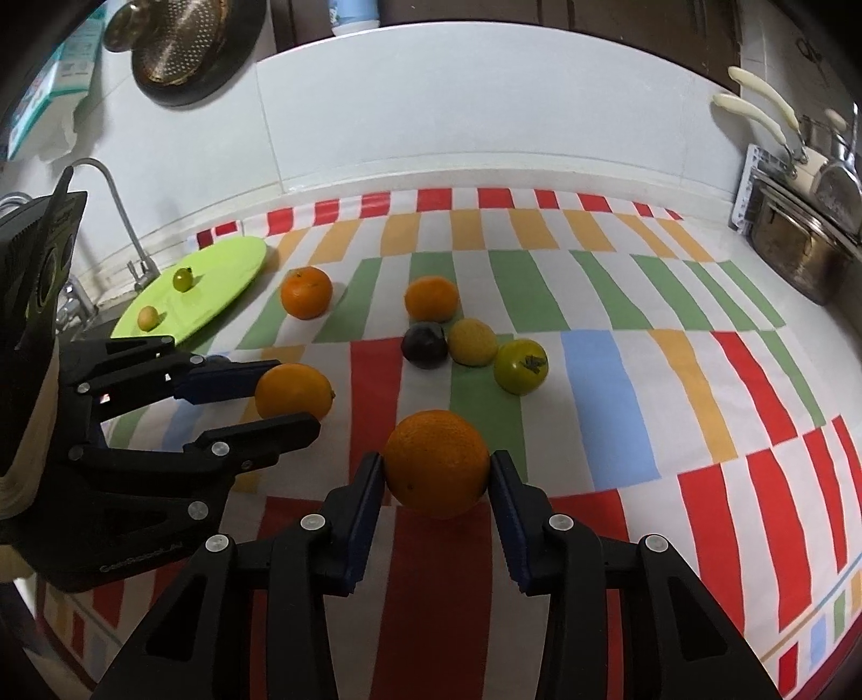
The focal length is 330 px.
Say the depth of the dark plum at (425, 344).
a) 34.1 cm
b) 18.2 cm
b)
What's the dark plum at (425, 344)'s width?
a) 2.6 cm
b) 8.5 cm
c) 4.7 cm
a)
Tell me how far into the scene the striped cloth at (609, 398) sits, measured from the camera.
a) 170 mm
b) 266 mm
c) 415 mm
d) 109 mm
a)
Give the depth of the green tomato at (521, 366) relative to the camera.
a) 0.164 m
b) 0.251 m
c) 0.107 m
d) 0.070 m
a)
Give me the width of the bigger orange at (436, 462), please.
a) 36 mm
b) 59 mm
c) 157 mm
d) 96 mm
a)
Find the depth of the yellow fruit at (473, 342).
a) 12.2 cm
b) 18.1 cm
b)
